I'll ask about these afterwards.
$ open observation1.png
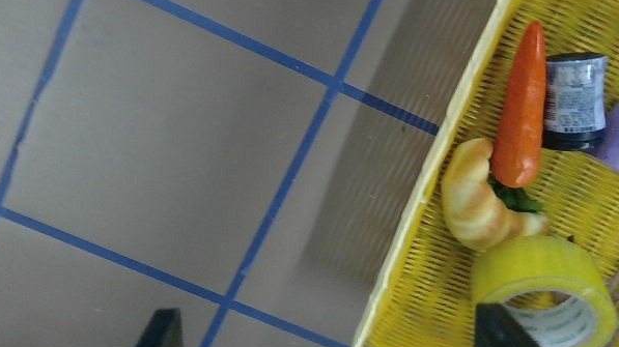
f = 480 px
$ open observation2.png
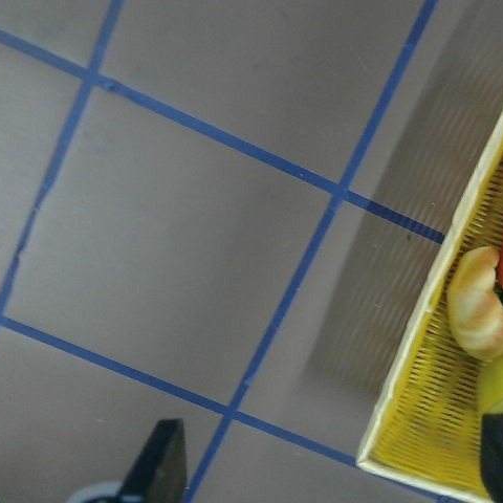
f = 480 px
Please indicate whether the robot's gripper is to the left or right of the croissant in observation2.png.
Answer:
left
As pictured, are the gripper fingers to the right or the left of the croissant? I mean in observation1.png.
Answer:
left
